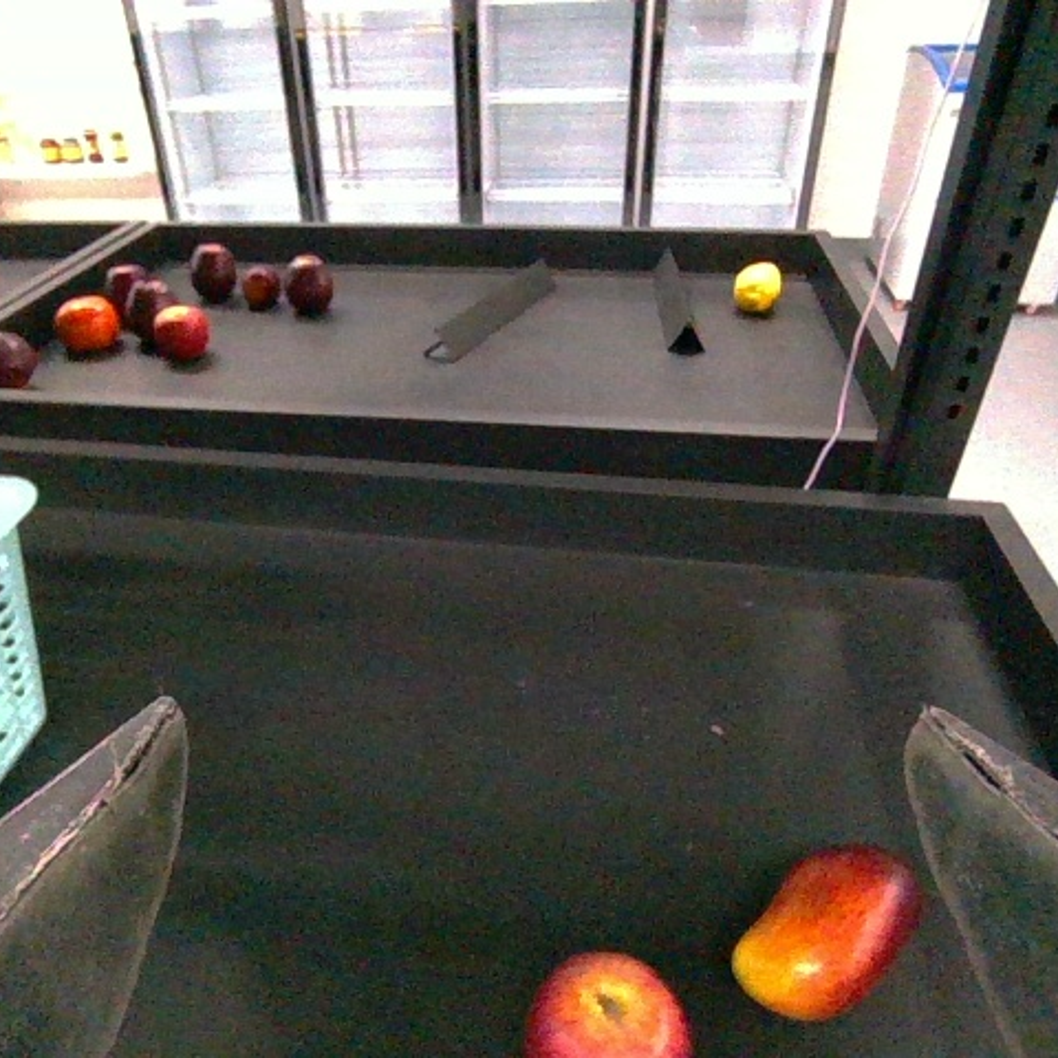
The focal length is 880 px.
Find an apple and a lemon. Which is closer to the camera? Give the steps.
Apple: pixel (607, 1012), depth ≈ 40.5 cm
Lemon: pixel (759, 285), depth ≈ 129.6 cm
Depths: 40.5 < 129.6
Closer to the camera: apple
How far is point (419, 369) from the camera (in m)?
1.16
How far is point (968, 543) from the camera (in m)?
0.76
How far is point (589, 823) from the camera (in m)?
0.57
